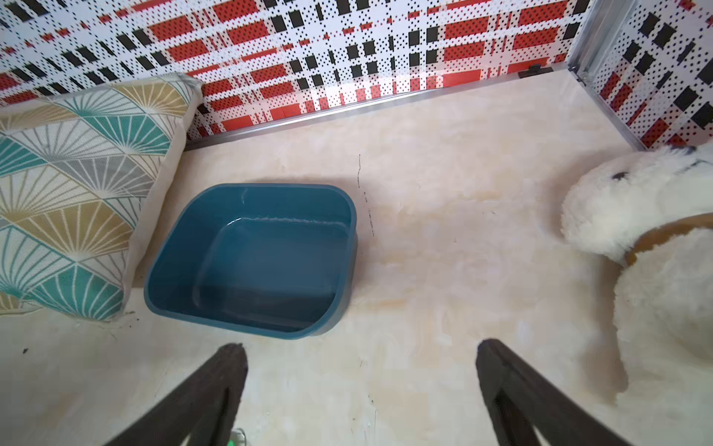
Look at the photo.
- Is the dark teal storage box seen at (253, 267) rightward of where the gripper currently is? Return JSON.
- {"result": false}
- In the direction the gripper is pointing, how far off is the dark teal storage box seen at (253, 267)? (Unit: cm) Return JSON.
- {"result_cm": 21.9}
